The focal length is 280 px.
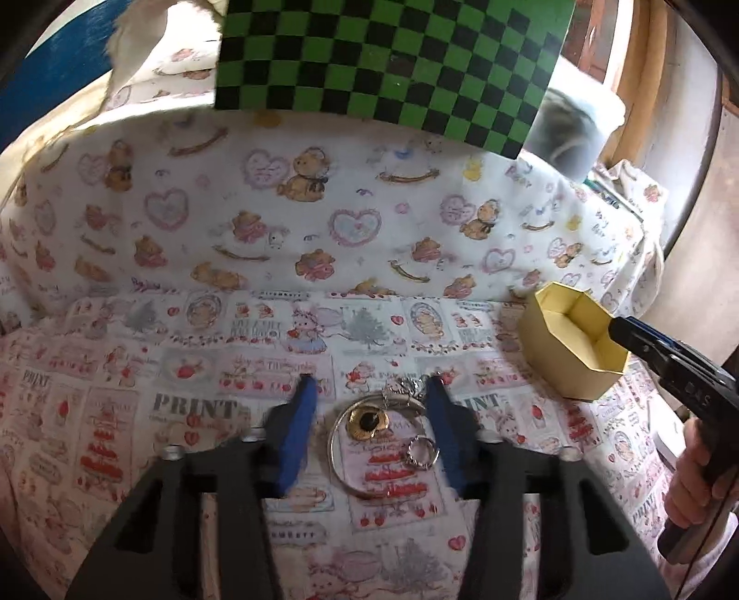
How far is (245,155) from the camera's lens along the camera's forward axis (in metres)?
0.14

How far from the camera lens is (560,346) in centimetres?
18.9

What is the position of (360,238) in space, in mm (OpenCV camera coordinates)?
(-5, -49, 196)

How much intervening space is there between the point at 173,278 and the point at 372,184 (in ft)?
0.55

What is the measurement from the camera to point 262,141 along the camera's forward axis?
5.16 inches

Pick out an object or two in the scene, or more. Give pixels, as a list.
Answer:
- silver bangle (344, 466)
- small ring (421, 455)
- chain (403, 387)

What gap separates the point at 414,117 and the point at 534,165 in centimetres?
11.5

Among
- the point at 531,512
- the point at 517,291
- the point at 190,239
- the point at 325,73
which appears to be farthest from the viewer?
the point at 517,291

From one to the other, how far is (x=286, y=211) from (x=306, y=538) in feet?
0.61

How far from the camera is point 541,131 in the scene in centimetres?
18.3

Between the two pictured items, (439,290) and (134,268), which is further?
(439,290)

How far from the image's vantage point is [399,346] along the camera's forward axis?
8.01 inches

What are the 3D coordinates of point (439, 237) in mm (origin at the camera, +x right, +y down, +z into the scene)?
(54, -54, 205)

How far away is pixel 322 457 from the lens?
0.14m

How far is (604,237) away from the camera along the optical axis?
0.22 metres

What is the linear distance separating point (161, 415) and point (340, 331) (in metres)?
0.13

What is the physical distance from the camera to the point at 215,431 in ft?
0.42

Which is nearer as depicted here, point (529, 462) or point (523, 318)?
point (529, 462)
